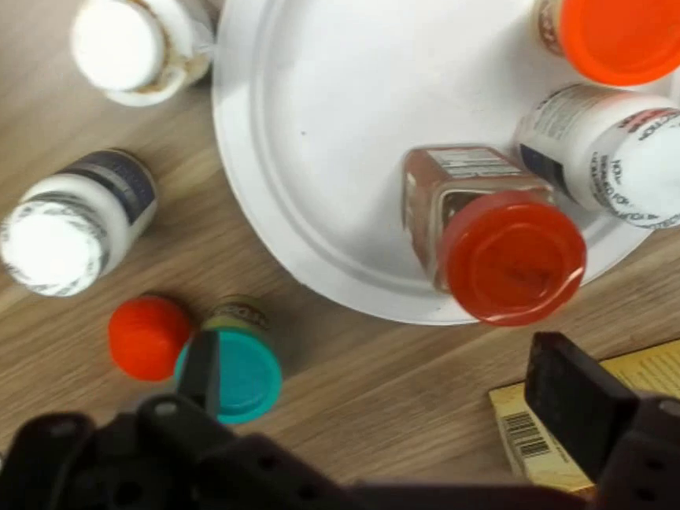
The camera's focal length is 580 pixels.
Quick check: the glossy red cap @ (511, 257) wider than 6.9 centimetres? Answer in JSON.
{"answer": false}

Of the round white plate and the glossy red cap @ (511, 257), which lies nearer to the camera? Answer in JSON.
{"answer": "glossy red cap"}

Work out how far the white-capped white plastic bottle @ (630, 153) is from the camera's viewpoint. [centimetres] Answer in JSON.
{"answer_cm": 19.2}

